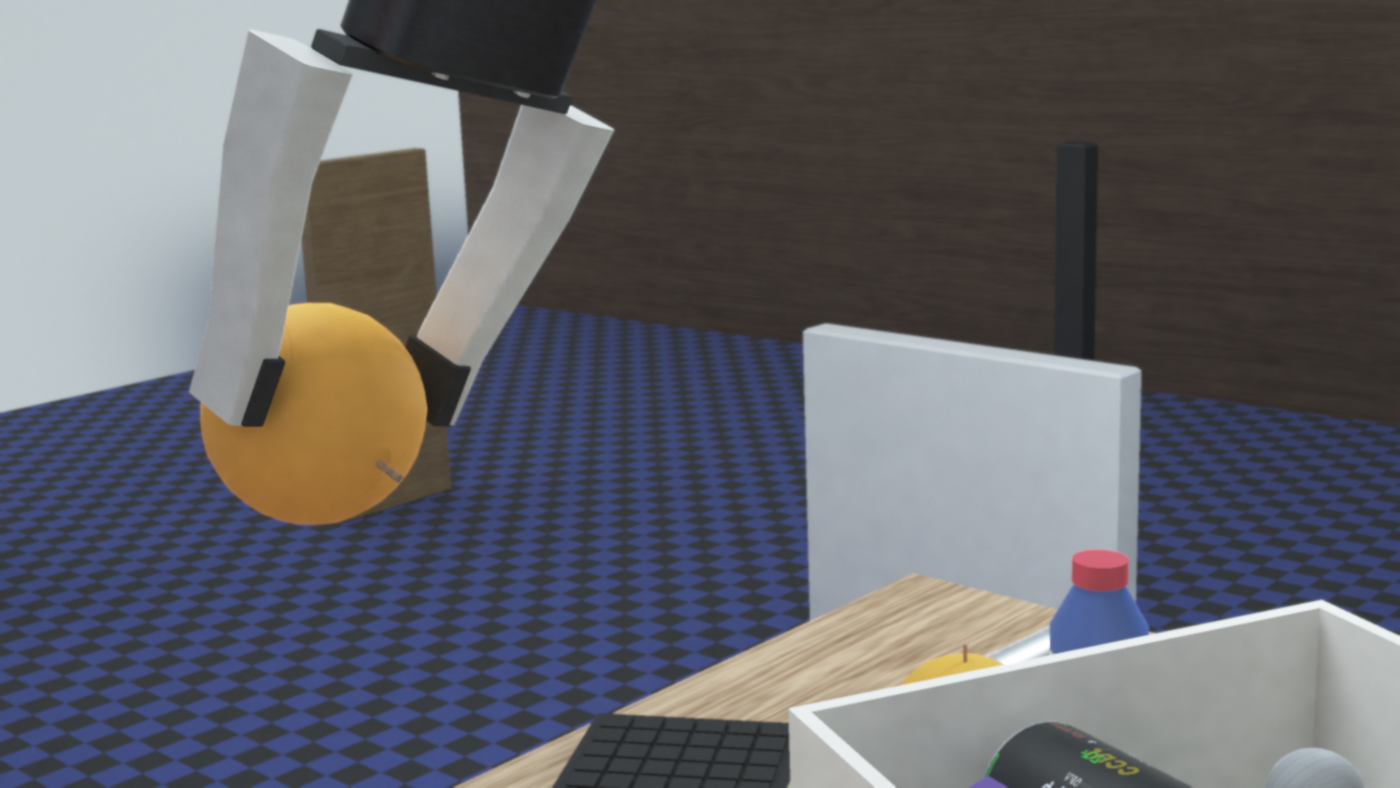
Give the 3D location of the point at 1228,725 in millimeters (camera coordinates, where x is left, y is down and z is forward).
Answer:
(-267, 167, 886)

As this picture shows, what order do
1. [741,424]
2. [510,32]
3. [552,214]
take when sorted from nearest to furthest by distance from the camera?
1. [510,32]
2. [552,214]
3. [741,424]

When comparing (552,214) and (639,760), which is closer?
(552,214)

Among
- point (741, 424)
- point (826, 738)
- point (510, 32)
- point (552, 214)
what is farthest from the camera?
point (741, 424)

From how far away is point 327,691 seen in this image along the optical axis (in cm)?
292.0

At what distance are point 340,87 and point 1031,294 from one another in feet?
14.66

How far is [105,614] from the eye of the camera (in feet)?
10.87

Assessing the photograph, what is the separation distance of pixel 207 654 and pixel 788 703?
2.23m

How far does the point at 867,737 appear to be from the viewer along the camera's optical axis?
2.648ft

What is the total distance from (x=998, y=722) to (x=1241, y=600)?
8.151 ft

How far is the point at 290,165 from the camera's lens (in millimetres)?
469

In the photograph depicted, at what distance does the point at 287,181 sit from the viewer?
1.547ft

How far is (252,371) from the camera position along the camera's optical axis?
0.50 meters

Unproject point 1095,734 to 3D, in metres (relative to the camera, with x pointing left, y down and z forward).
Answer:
(-0.193, 0.166, 0.856)

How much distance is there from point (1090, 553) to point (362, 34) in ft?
1.96

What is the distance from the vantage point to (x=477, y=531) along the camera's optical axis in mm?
3714

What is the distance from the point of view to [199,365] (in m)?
0.51

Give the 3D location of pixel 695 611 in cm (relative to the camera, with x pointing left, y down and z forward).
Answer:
(0.8, 39.8, 321.3)

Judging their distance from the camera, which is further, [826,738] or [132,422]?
[132,422]

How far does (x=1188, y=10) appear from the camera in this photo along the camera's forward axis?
4359 millimetres

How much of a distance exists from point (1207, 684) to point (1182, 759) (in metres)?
0.04

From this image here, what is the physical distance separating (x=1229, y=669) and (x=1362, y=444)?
3.46 m
